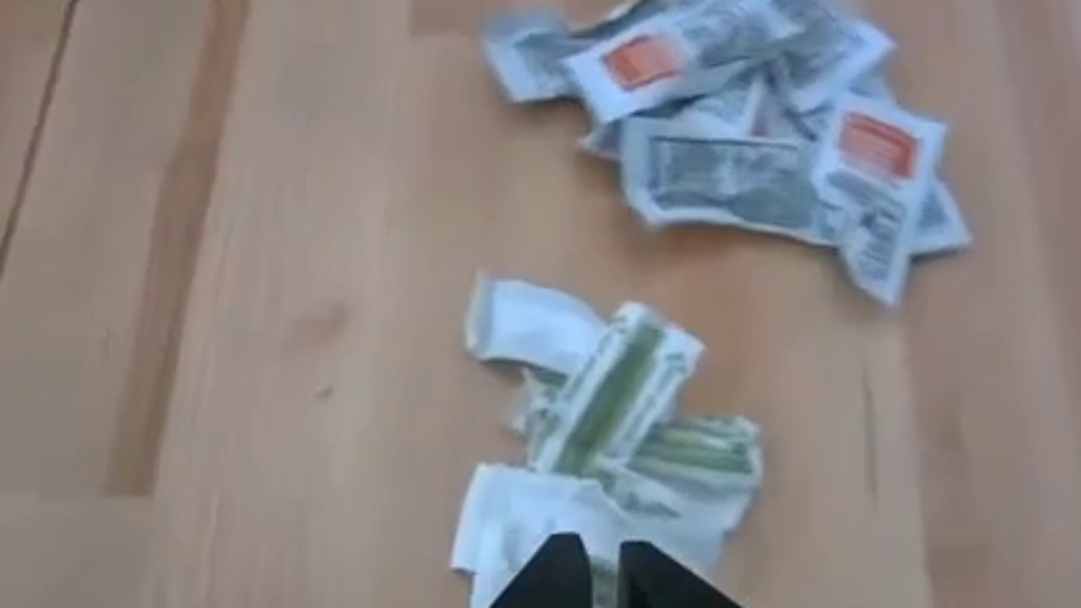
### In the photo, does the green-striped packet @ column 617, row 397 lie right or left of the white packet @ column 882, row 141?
left

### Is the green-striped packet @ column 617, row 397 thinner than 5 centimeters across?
yes

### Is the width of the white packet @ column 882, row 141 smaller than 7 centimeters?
yes

